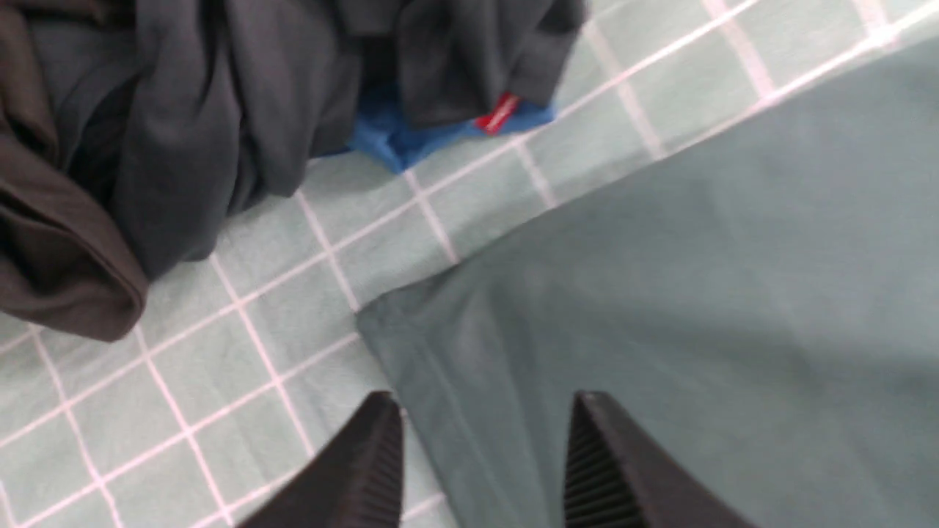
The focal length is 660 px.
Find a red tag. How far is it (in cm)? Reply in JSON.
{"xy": [490, 122], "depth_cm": 27.2}
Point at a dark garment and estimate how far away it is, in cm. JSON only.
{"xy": [715, 294], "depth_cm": 26.3}
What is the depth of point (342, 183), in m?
0.29
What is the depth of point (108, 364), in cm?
30.3
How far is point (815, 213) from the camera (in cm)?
25.9
